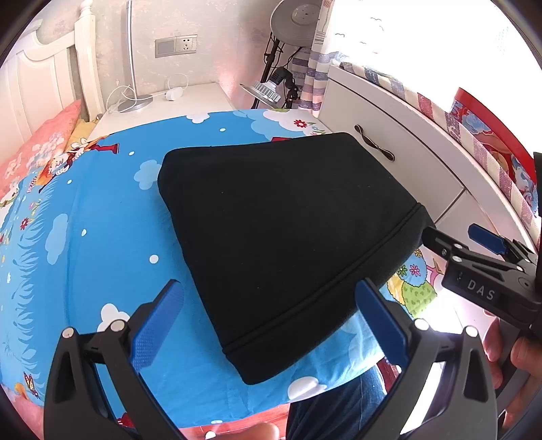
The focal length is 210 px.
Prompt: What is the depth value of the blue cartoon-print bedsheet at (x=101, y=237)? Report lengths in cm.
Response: 23.3

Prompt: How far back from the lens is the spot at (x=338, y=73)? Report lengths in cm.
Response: 39.7

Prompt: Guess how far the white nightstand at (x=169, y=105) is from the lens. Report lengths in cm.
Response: 58.1

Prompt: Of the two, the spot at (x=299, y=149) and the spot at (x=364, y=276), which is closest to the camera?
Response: spot at (x=364, y=276)

